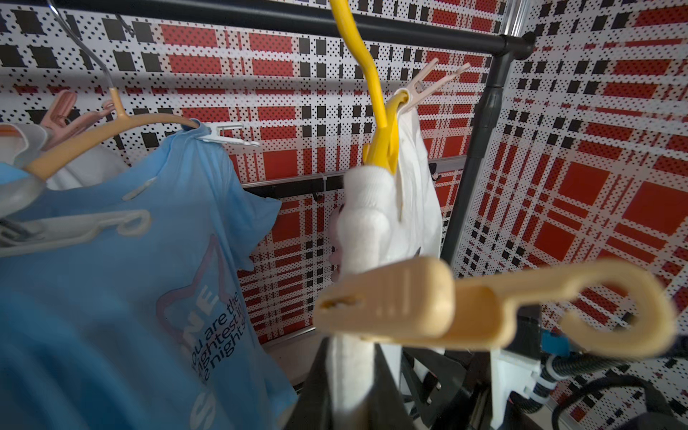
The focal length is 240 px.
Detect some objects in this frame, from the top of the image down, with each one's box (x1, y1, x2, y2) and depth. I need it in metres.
1. black metal clothes rack: [54, 0, 535, 265]; 0.184 m
2. light blue t-shirt: [0, 125, 296, 430]; 0.188 m

